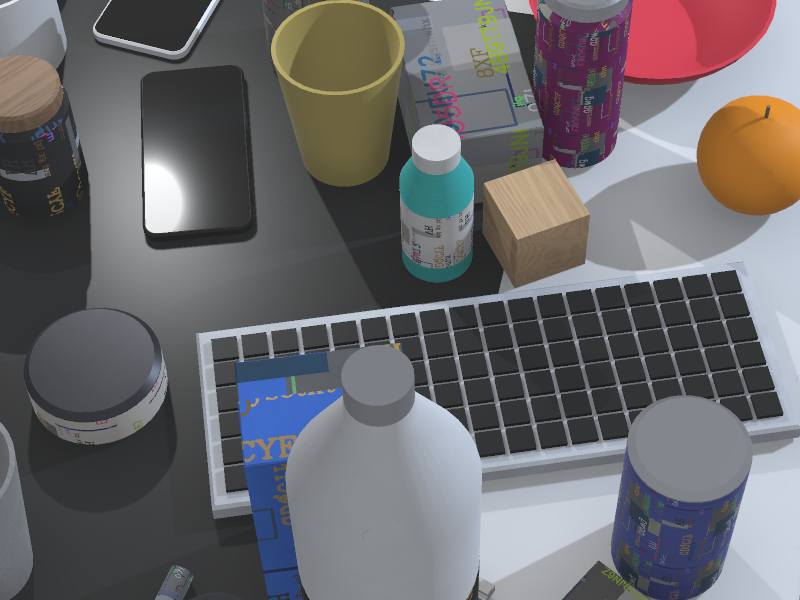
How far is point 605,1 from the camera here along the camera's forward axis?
1047mm

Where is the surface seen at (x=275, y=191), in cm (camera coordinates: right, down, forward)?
(-8.5, -7.4, 116.3)

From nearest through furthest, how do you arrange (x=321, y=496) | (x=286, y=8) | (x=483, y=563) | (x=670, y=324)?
(x=321, y=496)
(x=483, y=563)
(x=670, y=324)
(x=286, y=8)

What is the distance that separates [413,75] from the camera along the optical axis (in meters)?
1.132

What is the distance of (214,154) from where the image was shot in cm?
117.3

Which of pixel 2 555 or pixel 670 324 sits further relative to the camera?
pixel 670 324

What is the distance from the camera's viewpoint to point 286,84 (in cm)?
108.7

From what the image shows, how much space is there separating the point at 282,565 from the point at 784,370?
1.157 ft

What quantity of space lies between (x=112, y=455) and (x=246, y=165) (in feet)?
0.780

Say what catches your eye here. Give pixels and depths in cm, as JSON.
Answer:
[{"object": "can", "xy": [96, 376], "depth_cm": 103.2}, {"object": "bottle", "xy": [436, 206], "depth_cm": 105.1}]

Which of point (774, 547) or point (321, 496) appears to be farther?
point (774, 547)

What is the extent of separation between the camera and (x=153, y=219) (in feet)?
3.739

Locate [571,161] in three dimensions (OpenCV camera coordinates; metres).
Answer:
(0.117, -0.094, 1.156)

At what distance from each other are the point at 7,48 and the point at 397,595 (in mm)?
599

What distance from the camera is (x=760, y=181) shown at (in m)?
1.090

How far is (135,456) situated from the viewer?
1.038 m

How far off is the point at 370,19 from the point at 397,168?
0.108 metres

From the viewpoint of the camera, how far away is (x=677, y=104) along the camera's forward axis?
1.203 m
